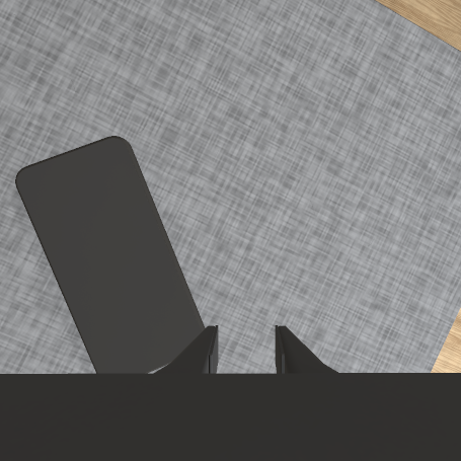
Is the phone at a distance of less than 30 centimetres from the tips of the gripper fingers?
Answer: yes
Which is closer to the gripper's jaws: the spot at column 285, row 248, or the spot at column 14, row 5?
Answer: spot at column 285, row 248
